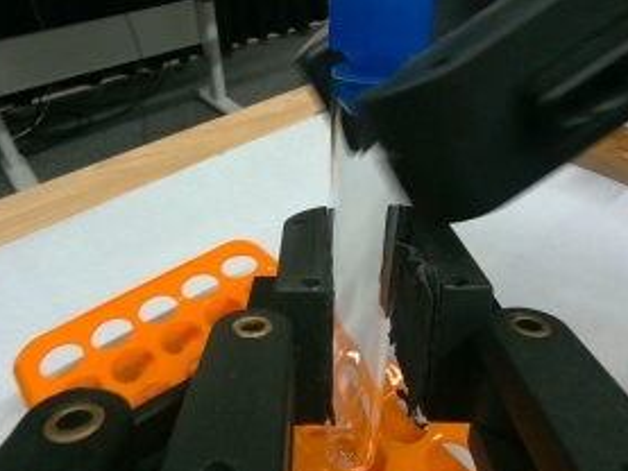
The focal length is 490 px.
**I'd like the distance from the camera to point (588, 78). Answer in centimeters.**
6.2cm

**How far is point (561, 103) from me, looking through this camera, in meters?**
0.064m

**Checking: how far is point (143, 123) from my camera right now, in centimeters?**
184.8cm

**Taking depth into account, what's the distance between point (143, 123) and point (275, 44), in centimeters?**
94.6cm

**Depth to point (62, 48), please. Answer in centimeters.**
151.5cm

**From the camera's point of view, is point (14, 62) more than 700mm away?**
Yes

